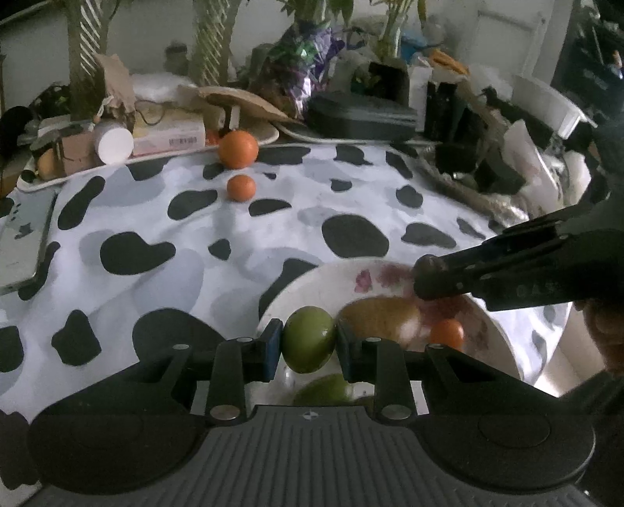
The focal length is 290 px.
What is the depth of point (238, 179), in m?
0.299
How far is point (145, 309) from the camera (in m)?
0.186
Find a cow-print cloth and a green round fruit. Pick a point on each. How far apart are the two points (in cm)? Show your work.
Cow-print cloth: at (150, 261), depth ≈ 22.1 cm
Green round fruit: at (308, 330), depth ≈ 13.8 cm
Difference in the image plane ≈ 13.9 cm
Depth difference = 22.1 - 13.8 = 8.3 cm
Total distance = √(difference in the image plane² + depth difference²) = √(13.9² + 8.3²) = 16.2 cm
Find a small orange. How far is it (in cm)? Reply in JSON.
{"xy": [237, 146], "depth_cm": 33.2}
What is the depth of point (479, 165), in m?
0.425
